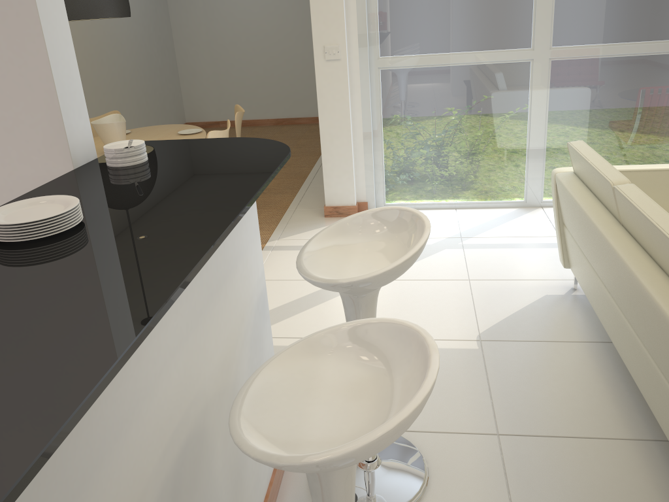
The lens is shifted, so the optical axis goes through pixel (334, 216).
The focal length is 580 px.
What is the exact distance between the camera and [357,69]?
4.55 metres

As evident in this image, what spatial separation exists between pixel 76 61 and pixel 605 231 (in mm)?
2131

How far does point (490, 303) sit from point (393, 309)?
56 cm

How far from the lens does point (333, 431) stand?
1.14 meters

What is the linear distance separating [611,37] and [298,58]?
16.9 feet

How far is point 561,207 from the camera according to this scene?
10.4 feet

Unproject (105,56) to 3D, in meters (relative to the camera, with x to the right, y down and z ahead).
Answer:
(-2.72, -1.90, 6.86)

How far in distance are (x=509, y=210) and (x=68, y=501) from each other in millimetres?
4312

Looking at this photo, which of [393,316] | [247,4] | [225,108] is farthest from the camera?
[225,108]

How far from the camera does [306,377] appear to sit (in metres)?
1.32

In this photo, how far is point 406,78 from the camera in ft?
15.0

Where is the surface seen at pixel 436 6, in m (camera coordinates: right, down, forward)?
(0.77, -1.59, 4.37)

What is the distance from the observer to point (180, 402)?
133 cm

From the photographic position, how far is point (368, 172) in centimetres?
483

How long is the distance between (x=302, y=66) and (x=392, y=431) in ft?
26.6

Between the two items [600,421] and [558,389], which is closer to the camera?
[600,421]

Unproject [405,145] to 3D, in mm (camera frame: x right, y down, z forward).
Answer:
(585, -589, 4776)

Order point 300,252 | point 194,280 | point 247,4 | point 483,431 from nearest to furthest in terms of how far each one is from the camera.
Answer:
point 194,280 → point 300,252 → point 483,431 → point 247,4

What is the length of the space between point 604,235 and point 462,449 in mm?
1028

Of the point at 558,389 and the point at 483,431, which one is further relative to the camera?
the point at 558,389

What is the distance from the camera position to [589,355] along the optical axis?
2.81 metres

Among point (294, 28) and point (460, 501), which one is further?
point (294, 28)

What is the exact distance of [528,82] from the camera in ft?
14.7
